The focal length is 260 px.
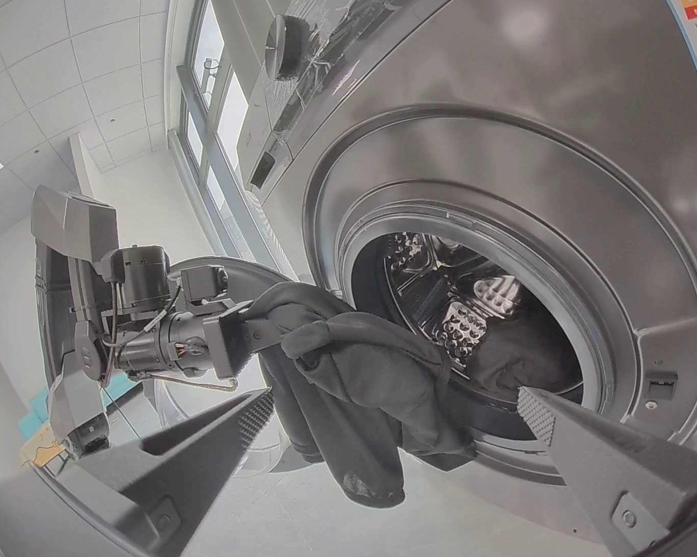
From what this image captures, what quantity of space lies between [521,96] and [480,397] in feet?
1.23

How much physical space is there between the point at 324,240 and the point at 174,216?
382.6cm

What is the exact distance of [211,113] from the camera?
6.783ft

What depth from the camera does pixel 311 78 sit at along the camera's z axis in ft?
0.57

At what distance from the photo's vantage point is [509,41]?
0.07 m

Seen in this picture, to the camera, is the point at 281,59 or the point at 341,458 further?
the point at 341,458

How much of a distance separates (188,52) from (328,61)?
3.09 metres

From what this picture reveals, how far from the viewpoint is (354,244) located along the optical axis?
0.907ft

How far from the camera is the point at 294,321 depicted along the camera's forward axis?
0.723 ft

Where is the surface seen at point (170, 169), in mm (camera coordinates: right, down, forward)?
(-2539, -1437, 3218)

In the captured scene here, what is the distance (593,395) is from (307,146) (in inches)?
12.72

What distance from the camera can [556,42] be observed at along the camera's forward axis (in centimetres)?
6.0

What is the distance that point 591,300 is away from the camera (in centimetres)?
11.4

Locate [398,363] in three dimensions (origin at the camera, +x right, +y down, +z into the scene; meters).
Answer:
(0.039, 0.068, 0.205)

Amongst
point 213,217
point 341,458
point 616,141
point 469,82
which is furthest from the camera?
point 213,217

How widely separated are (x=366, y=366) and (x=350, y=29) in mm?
237

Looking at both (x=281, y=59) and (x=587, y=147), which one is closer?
(x=587, y=147)

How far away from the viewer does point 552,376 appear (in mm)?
282

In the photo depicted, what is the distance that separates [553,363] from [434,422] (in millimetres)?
213

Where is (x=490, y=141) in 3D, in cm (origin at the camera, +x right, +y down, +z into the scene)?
(7.2, -7.2, 11.4)

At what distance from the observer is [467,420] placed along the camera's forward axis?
318 millimetres

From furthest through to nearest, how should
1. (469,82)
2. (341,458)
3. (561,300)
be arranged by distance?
(341,458), (561,300), (469,82)

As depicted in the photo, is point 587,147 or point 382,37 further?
point 382,37
